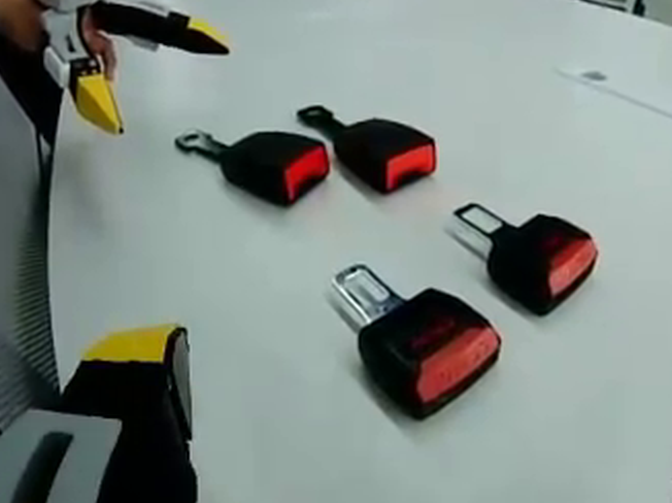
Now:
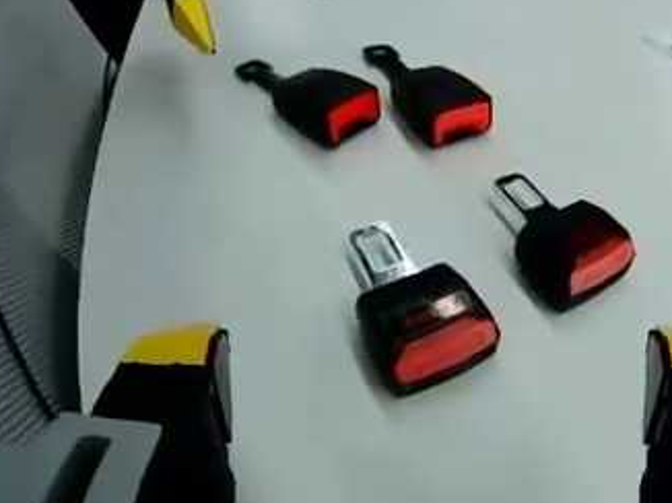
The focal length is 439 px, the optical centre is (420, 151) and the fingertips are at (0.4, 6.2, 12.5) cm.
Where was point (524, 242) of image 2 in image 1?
[495, 261]
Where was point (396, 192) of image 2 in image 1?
[360, 237]
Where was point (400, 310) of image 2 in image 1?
[405, 335]
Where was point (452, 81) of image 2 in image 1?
[392, 130]
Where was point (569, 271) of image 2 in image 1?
[547, 275]
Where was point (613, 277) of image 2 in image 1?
[582, 275]
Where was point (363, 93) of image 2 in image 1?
[311, 150]
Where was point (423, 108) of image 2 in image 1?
[372, 156]
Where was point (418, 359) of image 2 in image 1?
[435, 375]
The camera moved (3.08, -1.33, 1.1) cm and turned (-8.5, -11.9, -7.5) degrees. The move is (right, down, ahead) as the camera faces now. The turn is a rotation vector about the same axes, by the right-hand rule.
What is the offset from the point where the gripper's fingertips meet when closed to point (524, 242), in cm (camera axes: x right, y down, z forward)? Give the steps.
Same point in image 1: (495, 261)
Lens distortion: small
Corrected for the turn = (495, 261) rotated by (8.5, 11.9, 7.5) degrees = (578, 213)
Parallax in x = 578 − 524 = 54 px
Pixels from centre = 578 − 420 = 158 px
Depth = (focal length × move right − pixels from centre × move ahead) ÷ parallax = (439 × 3.08 − 158 × 1.1) ÷ 54 = (1352.12 − 173.8) ÷ 54 = 1178.32 ÷ 54 = 21.8 cm
Right of the camera ≈ 5.4 cm
Down from the camera ≈ 4.7 cm
From the fingertips = (right, down, depth) − fingertips = (5.4, 4.7, 21.8) − (0.4, 6.2, 12.5) = (5.0, -1.5, 9.3) cm
Would the fingertips close on that exact spot? no
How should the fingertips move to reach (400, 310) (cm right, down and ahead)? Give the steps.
Same point in image 1: (405, 335)
Lens distortion: small
Corrected for the turn = (405, 335) rotated by (8.5, 11.9, 7.5) degrees = (476, 266)
Parallax in x = 476 − 400 = 76 px
Pixels from centre = 476 − 420 = 56 px
Depth = (focal length × move right − pixels from centre × move ahead) ÷ parallax = (439 × 3.08 − 56 × 1.1) ÷ 76 = (1352.12 − 61.6) ÷ 76 = 1290.52 ÷ 76 = 17.0 cm
Right of the camera ≈ -0.8 cm
Down from the camera ≈ 6.5 cm
From the fingertips = (right, down, depth) − fingertips = (-0.8, 6.5, 17.0) − (0.4, 6.2, 12.5) = (-1.2, 0.3, 4.5) cm
Would the fingertips close on that exact spot? no
